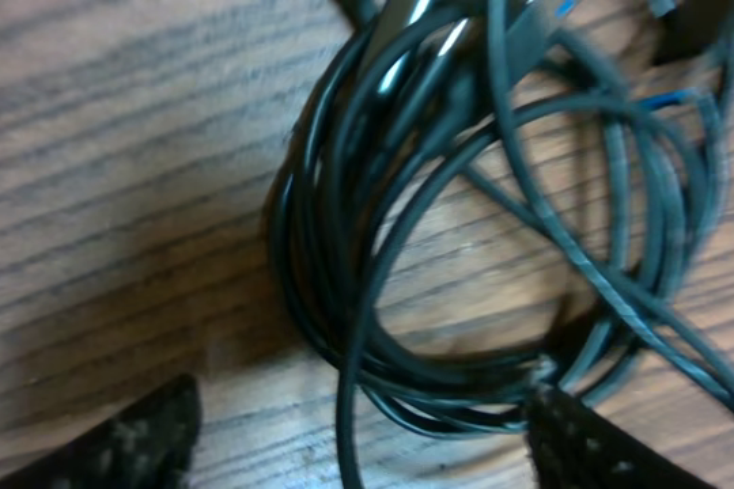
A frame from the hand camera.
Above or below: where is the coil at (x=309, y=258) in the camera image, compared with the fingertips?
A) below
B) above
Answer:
B)
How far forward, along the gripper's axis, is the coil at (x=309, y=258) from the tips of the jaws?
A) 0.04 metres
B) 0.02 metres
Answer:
B)
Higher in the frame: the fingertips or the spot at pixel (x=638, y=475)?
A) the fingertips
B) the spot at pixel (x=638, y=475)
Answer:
A)
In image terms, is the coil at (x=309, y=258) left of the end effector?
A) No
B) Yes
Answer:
B)
